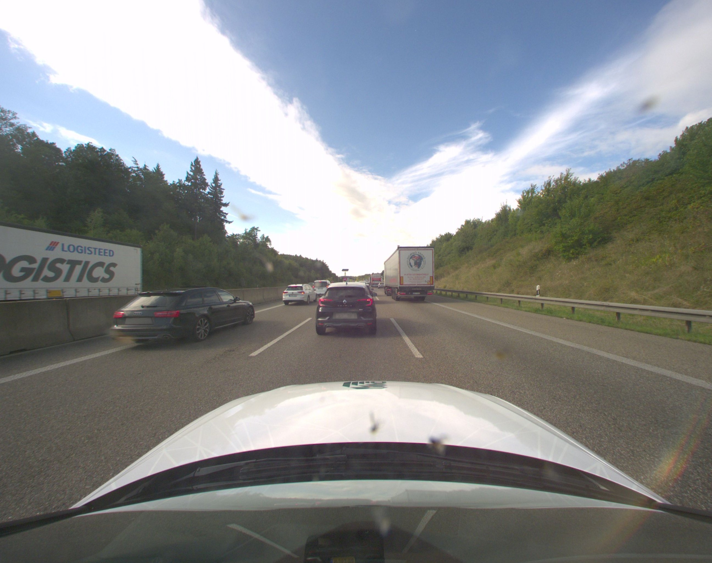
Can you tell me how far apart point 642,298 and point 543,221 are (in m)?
25.0

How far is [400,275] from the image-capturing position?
18780 mm

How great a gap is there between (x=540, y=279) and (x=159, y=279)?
28365mm

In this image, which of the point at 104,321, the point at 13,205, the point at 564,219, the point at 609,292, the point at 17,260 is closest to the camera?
the point at 104,321

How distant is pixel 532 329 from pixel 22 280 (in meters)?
20.2

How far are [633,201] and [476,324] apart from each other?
2224 centimetres

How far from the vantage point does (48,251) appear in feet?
40.7

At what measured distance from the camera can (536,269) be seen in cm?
2288

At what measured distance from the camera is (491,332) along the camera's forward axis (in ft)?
26.1

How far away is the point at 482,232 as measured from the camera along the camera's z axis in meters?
52.8

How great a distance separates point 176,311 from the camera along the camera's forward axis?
21.2 feet

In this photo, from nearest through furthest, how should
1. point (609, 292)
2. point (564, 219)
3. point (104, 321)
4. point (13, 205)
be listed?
point (104, 321) < point (609, 292) < point (564, 219) < point (13, 205)

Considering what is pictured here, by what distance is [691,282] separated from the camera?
10.9 meters

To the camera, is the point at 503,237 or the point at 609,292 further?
the point at 503,237

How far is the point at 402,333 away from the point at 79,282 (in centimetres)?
1685

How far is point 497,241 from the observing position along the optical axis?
4445 cm

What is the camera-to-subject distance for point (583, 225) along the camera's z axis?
2013 cm

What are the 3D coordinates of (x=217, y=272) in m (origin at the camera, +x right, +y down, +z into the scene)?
(-28.68, -1.41, 53.41)

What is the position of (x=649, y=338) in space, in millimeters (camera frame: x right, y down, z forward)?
(7344, 1481, 6788)

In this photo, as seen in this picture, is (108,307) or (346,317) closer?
(346,317)

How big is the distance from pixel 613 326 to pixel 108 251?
23800 mm

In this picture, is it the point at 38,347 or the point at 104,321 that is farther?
the point at 104,321

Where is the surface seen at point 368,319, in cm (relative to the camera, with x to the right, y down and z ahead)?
(20, 108, 735)
